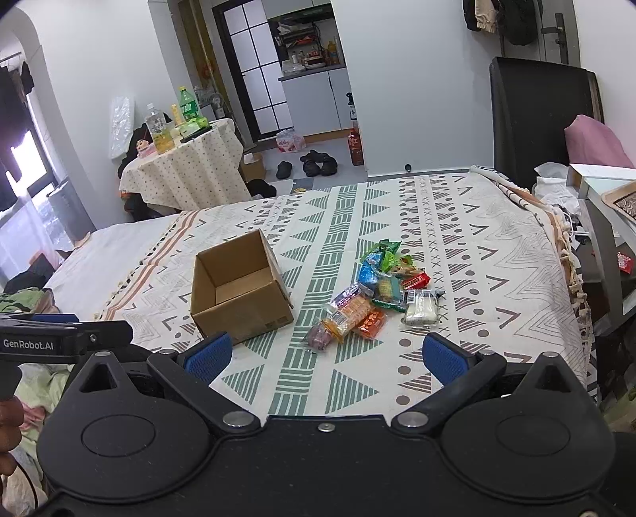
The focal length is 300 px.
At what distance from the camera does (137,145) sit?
4.079ft

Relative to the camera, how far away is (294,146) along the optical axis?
2688 millimetres

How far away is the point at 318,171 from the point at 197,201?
3.823 ft

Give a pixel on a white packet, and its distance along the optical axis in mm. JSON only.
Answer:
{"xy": [421, 309], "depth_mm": 430}

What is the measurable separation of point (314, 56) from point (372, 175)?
171.8 centimetres

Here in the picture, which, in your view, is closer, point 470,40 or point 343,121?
point 470,40

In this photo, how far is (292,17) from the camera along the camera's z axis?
2.18 meters

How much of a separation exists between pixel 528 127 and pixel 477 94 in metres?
0.96

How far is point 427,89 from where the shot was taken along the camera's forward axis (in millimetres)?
1397

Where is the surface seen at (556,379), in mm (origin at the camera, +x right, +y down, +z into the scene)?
(70, 36, 64)

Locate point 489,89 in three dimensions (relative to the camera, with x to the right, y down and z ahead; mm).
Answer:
(929, -973, 1288)

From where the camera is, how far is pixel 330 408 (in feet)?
1.21

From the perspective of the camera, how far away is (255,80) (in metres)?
2.95

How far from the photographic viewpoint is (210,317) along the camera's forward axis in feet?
1.43

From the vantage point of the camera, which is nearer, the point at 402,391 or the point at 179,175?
the point at 402,391

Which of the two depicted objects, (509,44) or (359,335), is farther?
(509,44)

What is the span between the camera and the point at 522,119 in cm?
61.7

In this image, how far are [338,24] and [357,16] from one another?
11.9 centimetres
